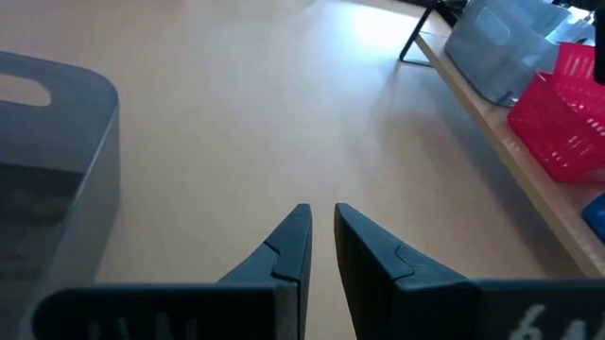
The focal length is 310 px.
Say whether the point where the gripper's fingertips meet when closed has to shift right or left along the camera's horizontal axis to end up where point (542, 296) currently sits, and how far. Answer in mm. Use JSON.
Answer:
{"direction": "right", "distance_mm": 18}

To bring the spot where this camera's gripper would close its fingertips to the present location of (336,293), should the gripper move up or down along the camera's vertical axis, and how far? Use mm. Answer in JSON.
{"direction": "down", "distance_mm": 66}

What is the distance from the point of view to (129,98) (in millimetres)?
255

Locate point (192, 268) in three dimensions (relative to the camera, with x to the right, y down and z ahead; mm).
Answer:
(-69, 61, 193)

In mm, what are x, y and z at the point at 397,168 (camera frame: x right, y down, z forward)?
(95, -3, 310)

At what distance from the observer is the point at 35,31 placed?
265 millimetres

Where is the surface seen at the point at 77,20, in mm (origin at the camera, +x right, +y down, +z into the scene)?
(-213, -143, 289)

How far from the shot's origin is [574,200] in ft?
0.96

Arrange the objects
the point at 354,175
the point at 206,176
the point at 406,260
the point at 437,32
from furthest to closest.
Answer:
the point at 437,32 > the point at 354,175 > the point at 206,176 > the point at 406,260

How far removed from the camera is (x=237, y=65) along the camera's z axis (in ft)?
1.07

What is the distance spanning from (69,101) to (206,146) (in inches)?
4.02

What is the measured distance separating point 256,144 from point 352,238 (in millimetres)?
196

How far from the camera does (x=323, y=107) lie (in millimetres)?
330

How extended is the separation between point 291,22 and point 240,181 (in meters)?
0.27

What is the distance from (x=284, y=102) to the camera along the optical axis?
1.030ft

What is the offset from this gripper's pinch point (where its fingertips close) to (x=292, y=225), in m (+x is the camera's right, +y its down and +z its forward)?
(-0.013, -0.004, -0.022)

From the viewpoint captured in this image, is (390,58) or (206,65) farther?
(390,58)

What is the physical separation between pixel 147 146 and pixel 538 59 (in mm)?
384

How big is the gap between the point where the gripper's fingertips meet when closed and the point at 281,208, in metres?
0.13

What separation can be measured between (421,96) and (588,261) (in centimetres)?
24.3

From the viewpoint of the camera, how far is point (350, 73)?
0.39 metres

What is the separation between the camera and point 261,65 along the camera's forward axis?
1.107 ft

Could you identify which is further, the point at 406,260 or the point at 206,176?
the point at 206,176

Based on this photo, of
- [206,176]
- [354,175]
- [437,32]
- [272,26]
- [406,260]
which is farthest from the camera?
[437,32]

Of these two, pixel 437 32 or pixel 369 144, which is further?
pixel 437 32

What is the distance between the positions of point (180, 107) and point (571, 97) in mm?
371

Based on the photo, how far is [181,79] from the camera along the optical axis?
0.942 ft
